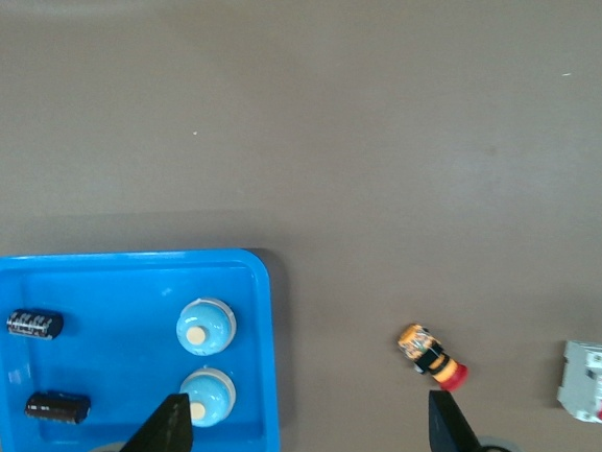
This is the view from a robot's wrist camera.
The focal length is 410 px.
### What's the along-axis gap between the gripper tips and the tray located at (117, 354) in centimetres? Format: JSON
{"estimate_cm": 30.9}

### What's the distance between the gripper's fingertips and the capacitor located at (40, 324) in centimetres? Format: JSON
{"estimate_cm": 43.7}

### Before grasping the tray, does the gripper need to go left? Format: JSON
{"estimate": true}

